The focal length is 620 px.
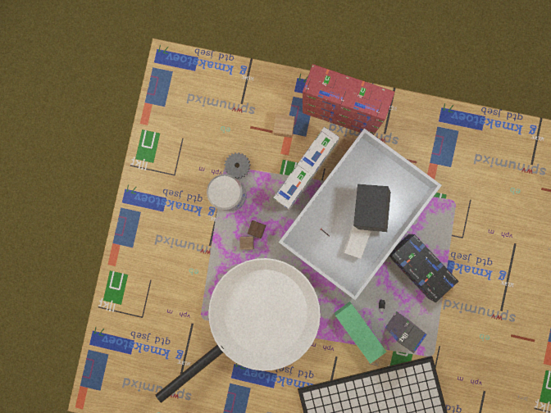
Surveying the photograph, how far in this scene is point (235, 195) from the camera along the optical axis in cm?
127.8

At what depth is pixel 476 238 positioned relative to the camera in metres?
1.363

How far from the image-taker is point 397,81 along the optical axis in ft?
7.376

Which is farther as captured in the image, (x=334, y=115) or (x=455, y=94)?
(x=455, y=94)

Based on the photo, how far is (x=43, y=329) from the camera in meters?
2.267

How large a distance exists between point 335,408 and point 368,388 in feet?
0.275

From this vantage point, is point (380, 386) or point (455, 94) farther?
point (455, 94)

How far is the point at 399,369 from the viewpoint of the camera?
4.407 ft

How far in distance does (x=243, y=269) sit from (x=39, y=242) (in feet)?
4.015

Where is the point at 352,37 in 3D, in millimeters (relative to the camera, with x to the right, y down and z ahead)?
(282, -617, 2262)

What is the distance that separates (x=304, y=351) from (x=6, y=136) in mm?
1554

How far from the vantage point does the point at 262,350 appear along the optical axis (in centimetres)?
136.8

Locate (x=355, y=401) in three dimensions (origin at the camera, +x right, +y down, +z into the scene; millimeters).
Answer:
(173, 423, 1342)

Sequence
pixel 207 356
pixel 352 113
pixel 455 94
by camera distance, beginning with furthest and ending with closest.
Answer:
1. pixel 455 94
2. pixel 207 356
3. pixel 352 113

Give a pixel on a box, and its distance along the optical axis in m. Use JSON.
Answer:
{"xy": [307, 168], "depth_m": 1.297}

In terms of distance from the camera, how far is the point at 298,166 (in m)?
1.298

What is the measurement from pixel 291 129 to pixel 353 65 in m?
1.003

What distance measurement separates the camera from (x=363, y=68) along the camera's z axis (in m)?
2.255

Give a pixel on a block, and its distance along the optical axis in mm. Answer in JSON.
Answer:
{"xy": [357, 242], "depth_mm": 1322}
